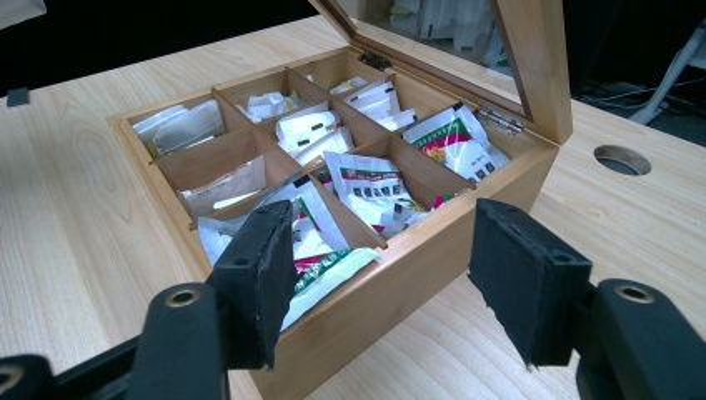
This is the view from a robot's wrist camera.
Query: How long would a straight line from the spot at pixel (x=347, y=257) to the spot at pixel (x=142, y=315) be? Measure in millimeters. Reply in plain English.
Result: Going straight from the spot at pixel (x=347, y=257) to the spot at pixel (x=142, y=315) covers 155 mm.
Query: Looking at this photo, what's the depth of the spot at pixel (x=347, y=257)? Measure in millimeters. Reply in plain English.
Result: The spot at pixel (x=347, y=257) sits 167 mm from the camera.
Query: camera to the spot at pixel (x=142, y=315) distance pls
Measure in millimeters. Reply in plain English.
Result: In this image, the depth of the spot at pixel (x=142, y=315) is roughly 231 mm.
